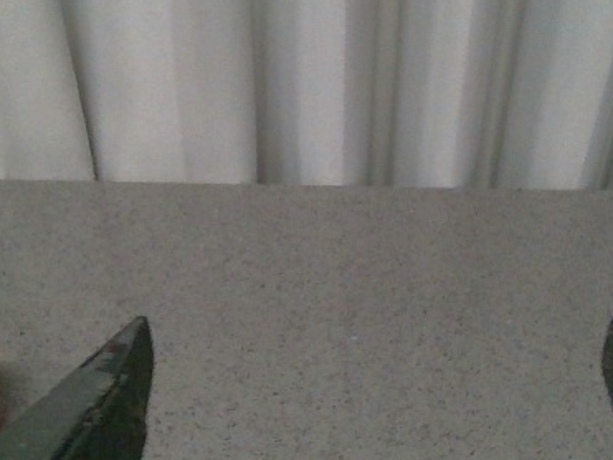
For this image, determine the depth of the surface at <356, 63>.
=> 25.1 inches
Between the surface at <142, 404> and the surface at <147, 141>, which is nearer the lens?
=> the surface at <142, 404>
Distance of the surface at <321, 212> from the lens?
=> 25.9 inches
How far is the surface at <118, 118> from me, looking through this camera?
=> 26.3 inches
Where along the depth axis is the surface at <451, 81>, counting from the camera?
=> 25.5 inches
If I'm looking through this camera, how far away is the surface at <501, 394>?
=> 18.3 inches
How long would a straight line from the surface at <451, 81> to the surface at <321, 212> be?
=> 7.3 inches
